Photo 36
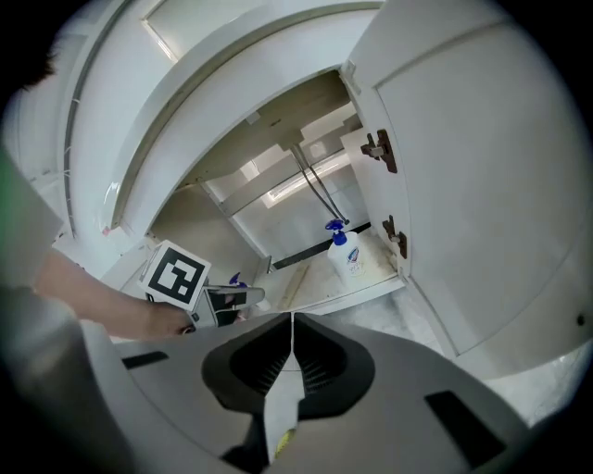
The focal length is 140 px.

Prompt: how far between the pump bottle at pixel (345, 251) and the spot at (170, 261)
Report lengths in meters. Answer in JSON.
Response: {"answer_m": 0.309}

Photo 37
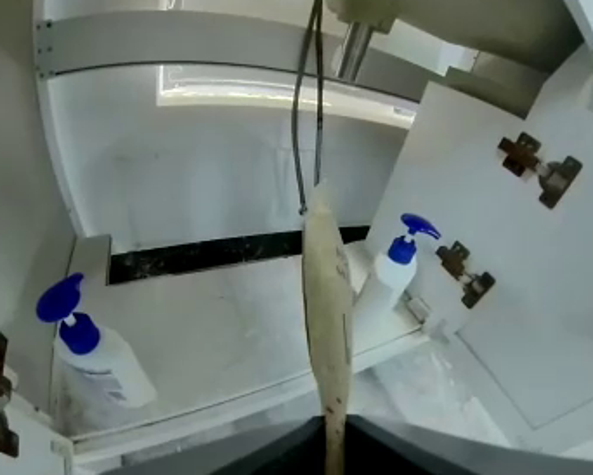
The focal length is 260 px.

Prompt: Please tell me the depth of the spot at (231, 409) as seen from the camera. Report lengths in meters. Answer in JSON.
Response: {"answer_m": 0.267}

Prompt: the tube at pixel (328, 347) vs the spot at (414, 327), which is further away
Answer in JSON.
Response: {"answer": "spot at (414, 327)"}

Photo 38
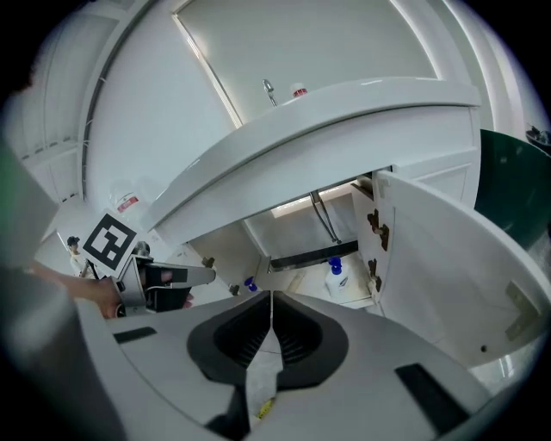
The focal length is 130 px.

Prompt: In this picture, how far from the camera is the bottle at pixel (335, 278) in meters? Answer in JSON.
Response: {"answer_m": 0.377}

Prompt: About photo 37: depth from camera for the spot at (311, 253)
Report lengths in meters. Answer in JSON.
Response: {"answer_m": 0.123}

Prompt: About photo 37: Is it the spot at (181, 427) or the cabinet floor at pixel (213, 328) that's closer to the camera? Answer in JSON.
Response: {"answer": "spot at (181, 427)"}

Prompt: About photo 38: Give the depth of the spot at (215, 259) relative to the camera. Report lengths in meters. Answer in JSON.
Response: {"answer_m": 0.492}

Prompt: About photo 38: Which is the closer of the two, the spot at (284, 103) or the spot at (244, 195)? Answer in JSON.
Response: {"answer": "spot at (284, 103)"}

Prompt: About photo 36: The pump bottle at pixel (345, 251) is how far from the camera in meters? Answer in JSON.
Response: {"answer_m": 0.304}

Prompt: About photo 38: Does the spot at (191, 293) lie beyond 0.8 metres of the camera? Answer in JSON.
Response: {"answer": false}

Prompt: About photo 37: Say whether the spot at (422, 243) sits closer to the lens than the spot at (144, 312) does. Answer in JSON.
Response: {"answer": false}

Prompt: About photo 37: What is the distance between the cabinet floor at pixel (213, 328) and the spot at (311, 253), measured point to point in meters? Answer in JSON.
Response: {"answer_m": 0.282}

